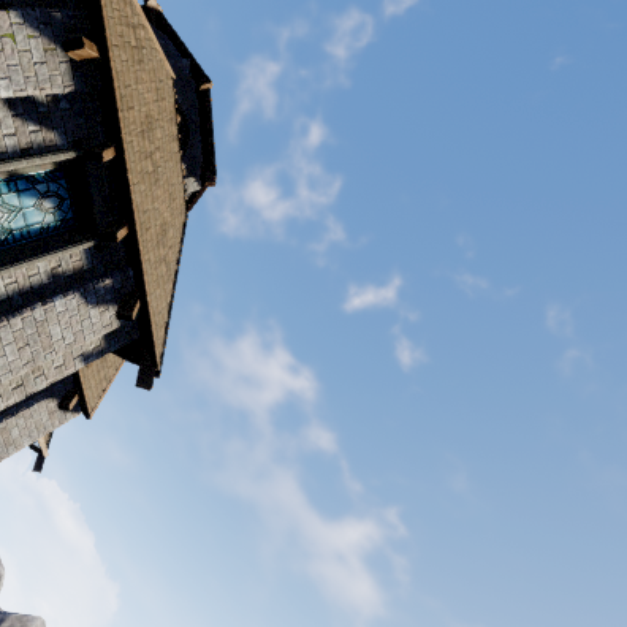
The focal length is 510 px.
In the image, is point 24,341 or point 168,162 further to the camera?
point 168,162

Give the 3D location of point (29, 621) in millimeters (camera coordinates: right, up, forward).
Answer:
(-4480, -4806, 7309)

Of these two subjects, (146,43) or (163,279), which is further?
(163,279)

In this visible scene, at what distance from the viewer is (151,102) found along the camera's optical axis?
30.4ft

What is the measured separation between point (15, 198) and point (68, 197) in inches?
34.4

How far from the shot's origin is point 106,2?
7.19 meters

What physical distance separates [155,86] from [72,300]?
4.50m

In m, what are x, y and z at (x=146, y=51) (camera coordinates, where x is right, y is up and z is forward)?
(-3.04, 4.61, 9.01)

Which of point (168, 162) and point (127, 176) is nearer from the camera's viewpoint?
point (127, 176)

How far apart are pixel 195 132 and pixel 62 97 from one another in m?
7.64

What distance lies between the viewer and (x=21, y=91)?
657cm

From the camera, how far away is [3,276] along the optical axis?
711cm

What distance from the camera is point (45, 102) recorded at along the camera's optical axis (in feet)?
23.2

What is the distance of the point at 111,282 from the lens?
8.53 meters

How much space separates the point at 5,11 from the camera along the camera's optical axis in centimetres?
620

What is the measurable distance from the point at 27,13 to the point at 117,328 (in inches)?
194

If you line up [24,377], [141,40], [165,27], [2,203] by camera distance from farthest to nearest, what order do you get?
1. [165,27]
2. [141,40]
3. [24,377]
4. [2,203]

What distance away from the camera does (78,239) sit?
8025mm

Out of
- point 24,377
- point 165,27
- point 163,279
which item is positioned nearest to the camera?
point 24,377

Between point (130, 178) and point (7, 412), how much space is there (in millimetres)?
6479

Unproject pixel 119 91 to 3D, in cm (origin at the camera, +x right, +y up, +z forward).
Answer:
(-302, 337, 769)

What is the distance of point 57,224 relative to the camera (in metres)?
7.84

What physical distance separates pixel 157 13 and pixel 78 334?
10.0 metres
